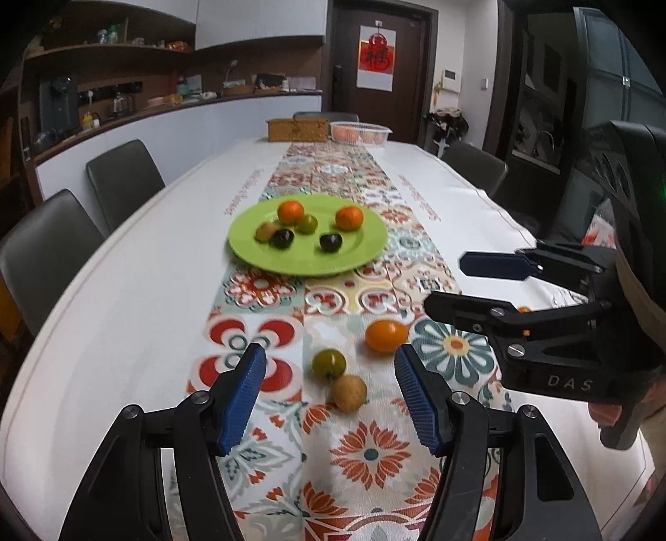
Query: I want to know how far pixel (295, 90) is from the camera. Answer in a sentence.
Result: In camera coordinates, pixel (295, 90) has a depth of 1623 mm.
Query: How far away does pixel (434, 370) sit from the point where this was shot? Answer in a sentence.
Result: The distance between the lens and pixel (434, 370) is 204 mm.
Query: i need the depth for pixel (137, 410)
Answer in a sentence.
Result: The depth of pixel (137, 410) is 61 mm.
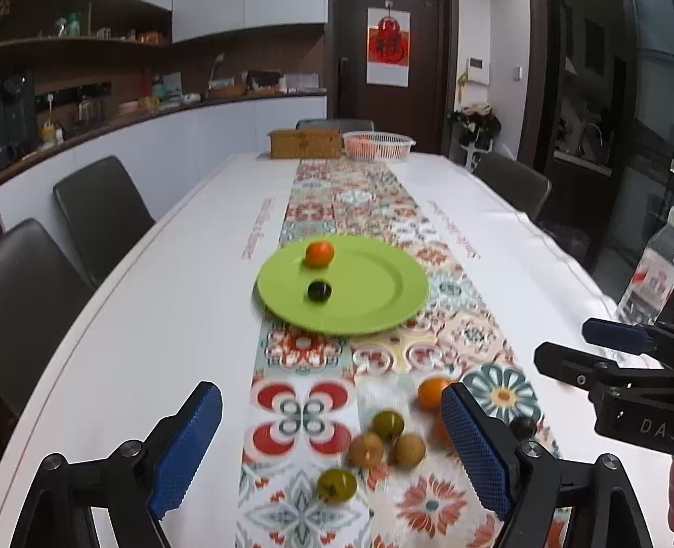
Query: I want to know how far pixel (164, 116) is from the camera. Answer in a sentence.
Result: In camera coordinates, pixel (164, 116) has a depth of 1325 mm.
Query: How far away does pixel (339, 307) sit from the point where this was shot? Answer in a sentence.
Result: The distance between the lens and pixel (339, 307) is 366 mm.
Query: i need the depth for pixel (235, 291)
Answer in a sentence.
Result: The depth of pixel (235, 291) is 397 mm.
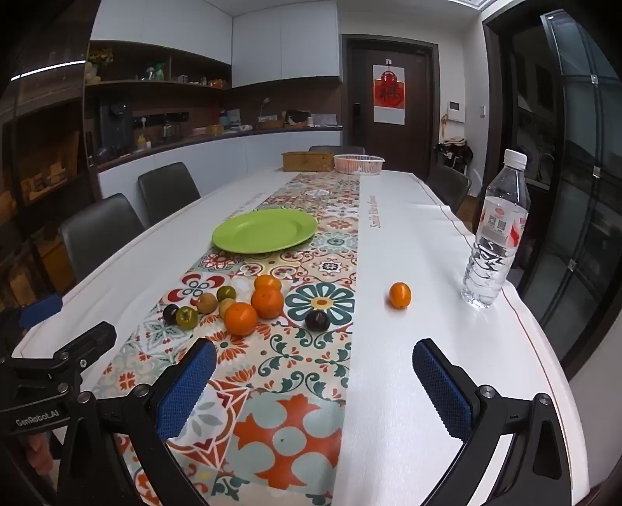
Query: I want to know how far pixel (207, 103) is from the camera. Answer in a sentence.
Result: In camera coordinates, pixel (207, 103) has a depth of 1787 mm.
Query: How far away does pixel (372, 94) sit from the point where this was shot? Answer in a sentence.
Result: The distance between the lens and pixel (372, 94) is 1921 mm.
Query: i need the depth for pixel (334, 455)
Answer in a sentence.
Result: The depth of pixel (334, 455) is 148 mm.
